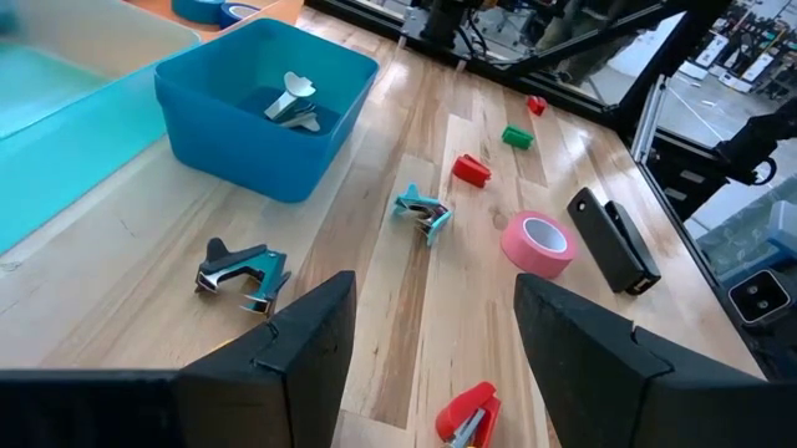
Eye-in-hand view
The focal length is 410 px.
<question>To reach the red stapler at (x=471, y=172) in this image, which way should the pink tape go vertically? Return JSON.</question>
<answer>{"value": "up"}</answer>
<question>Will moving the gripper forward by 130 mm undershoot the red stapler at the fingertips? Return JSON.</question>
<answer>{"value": true}</answer>
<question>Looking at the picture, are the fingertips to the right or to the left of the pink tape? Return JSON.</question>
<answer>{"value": "left"}</answer>
